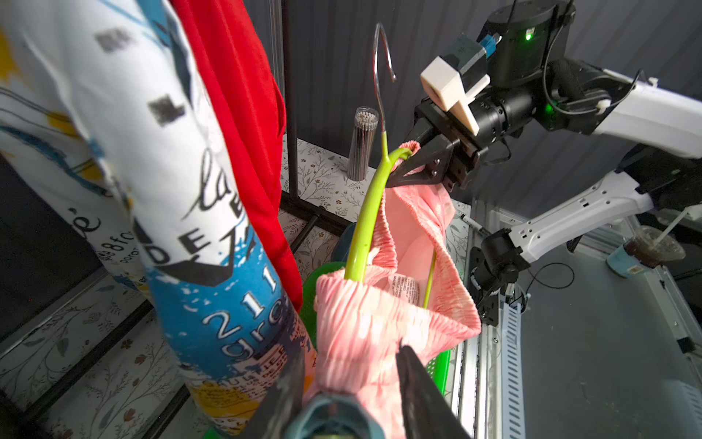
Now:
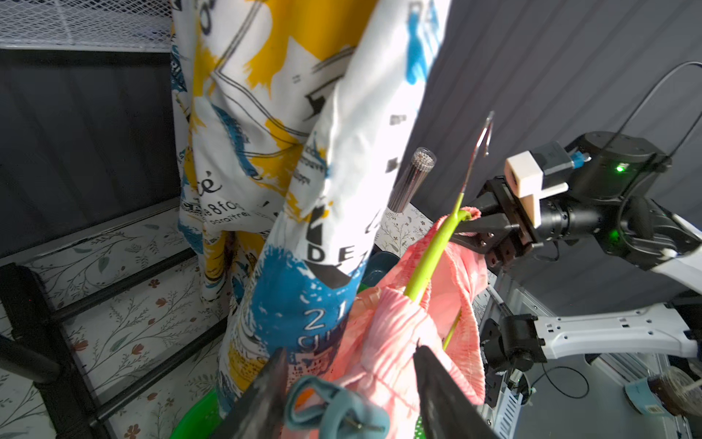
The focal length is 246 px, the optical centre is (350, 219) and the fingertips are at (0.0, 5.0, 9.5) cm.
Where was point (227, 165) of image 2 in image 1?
[76, 192]
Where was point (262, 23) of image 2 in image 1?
out of view
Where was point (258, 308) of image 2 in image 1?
[165, 335]
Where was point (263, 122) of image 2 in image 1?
[47, 122]
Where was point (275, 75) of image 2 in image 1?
[13, 54]
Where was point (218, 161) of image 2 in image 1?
[64, 192]
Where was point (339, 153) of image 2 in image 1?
[87, 119]
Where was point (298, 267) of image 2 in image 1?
[157, 277]
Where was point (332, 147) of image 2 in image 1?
[75, 115]
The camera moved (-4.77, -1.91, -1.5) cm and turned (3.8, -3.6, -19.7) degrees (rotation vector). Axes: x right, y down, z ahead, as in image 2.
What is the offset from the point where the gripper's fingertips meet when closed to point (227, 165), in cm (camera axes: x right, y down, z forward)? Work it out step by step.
Match in image 1: (76, 192)
Lens distortion: small
Without the rotation = (76, 192) rotated by (-3.8, 3.6, 19.7) degrees = (132, 128)
Disparity in x = 132 - 227 = -95 px
Pixels from centre = 132 - 350 = -218 px
Depth = (focal length × move right - pixels from centre × move ahead) / disparity = (246 × (-4.77) - (-218) × (-1.5)) / (-95) = (-1173.42 - 327) / (-95) = -1500.42 / (-95) = 15.8 cm
Right of the camera ≈ -7.9 cm
Down from the camera ≈ -3.2 cm
From the fingertips = (right, down, depth) - fingertips = (-7.9, -3.2, 15.8) - (0.0, 5.0, 9.5) = (-7.9, -8.2, 6.3) cm
Between the fingers? no
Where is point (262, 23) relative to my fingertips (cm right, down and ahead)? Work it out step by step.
Match in image 1: out of view, so can't triangulate
Depth ≈ 9.5 cm
Right of the camera ≈ -3.4 cm
Down from the camera ≈ -7.1 cm
From the fingertips = (right, down, depth) - fingertips = (-3.4, -7.1, 9.5) - (0.0, 5.0, 9.5) = (-3.4, -12.1, 0.0) cm
Between the fingers? no
